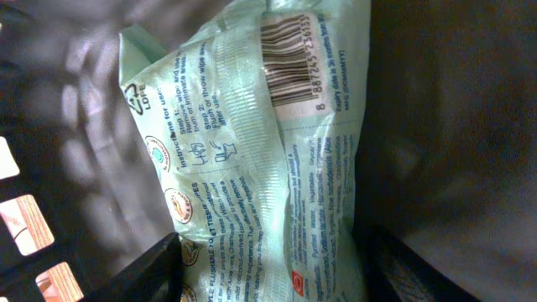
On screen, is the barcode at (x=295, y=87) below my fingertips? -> no
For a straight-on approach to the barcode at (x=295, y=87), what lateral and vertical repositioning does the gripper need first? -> right: 7mm / up: 58mm
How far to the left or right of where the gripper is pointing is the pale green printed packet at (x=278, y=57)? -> right: 3mm
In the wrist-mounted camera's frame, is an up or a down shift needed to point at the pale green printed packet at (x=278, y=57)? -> up
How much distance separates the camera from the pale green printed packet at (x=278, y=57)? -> about 63mm
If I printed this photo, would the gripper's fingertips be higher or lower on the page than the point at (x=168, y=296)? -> higher
